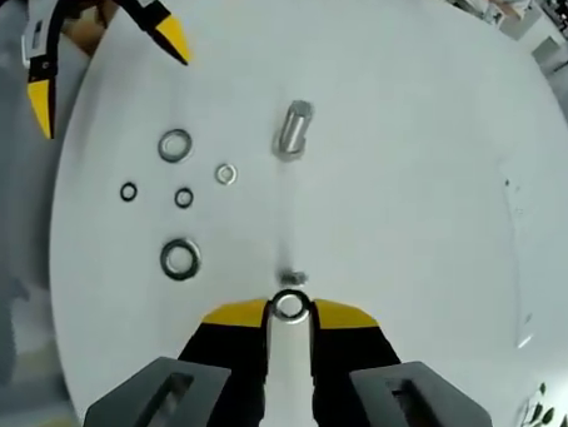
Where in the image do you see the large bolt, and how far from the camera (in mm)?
[295, 129], 198 mm

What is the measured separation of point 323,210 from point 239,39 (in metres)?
0.228

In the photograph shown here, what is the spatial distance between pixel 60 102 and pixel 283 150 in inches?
10.73

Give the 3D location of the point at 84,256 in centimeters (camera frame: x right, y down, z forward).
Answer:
(-18.4, 4.5, 19.4)

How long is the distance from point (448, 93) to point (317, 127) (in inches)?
9.19

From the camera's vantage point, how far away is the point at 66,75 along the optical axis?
207mm

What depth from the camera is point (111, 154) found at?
8.55 inches

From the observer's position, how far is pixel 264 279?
21.8 cm

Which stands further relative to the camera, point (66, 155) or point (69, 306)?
point (66, 155)

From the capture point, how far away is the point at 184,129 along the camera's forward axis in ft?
0.768

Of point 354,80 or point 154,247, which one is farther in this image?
point 354,80

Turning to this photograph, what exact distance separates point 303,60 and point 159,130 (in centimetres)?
18.2

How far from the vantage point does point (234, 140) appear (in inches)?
9.42

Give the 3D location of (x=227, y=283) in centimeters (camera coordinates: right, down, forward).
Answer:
(-4.7, 5.9, 21.2)

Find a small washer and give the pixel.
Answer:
(290, 308)

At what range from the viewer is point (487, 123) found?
31.3 centimetres

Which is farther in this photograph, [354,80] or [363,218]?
[354,80]

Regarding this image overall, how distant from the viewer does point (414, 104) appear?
288 millimetres

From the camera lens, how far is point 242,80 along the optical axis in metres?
0.255

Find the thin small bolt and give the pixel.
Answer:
(293,279)
